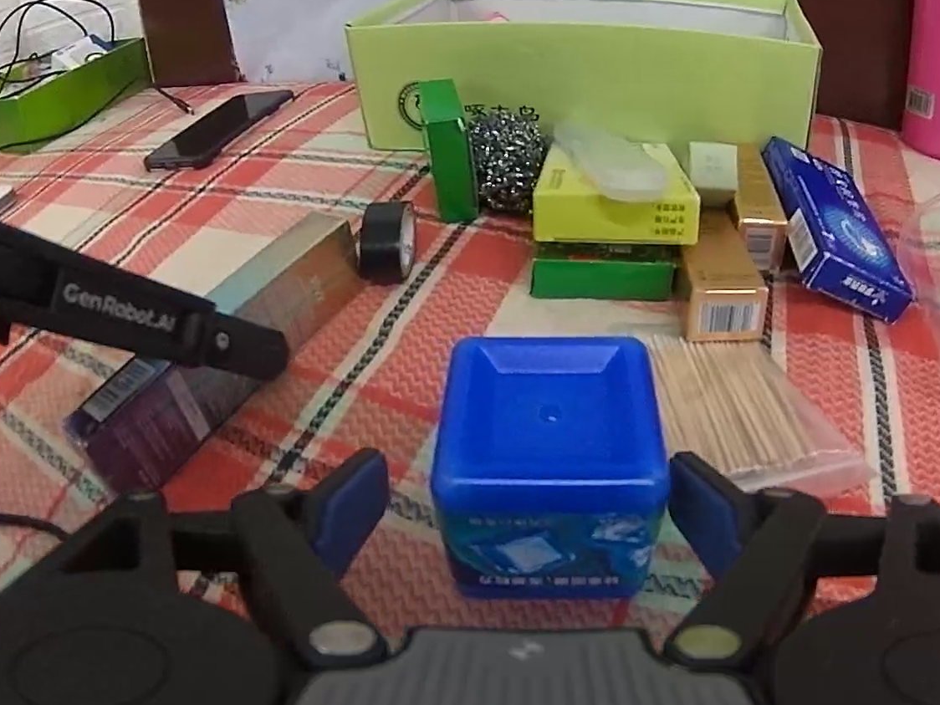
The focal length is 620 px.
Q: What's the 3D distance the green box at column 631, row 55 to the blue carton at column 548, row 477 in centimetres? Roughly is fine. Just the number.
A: 27
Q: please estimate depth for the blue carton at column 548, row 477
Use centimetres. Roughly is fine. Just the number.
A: 12
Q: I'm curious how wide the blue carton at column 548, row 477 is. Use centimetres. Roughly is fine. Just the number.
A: 5
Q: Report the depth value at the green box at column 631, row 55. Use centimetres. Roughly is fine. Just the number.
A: 31
